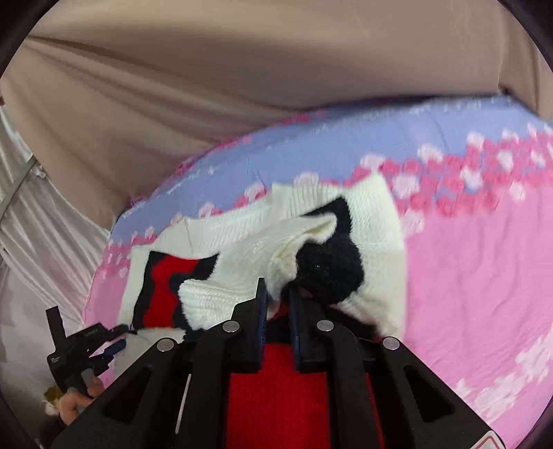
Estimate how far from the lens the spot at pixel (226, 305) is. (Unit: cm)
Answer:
Around 15.4 cm
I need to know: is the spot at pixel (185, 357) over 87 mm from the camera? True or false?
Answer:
False
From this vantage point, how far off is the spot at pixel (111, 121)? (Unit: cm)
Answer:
Around 38.0 cm
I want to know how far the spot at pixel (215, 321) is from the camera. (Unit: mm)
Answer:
Around 153 mm
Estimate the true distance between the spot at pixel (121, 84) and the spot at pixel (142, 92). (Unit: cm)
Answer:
Around 6.1 cm
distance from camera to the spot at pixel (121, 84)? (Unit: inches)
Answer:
Around 11.4 in
